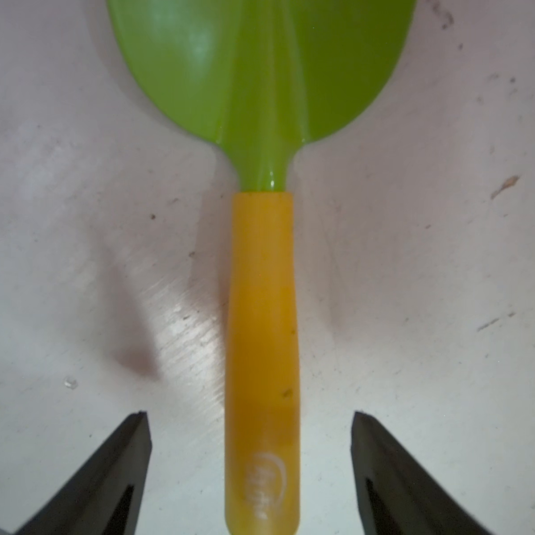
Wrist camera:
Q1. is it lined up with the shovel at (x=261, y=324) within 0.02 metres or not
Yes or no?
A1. no

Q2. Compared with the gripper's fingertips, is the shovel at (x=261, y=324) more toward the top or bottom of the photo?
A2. top

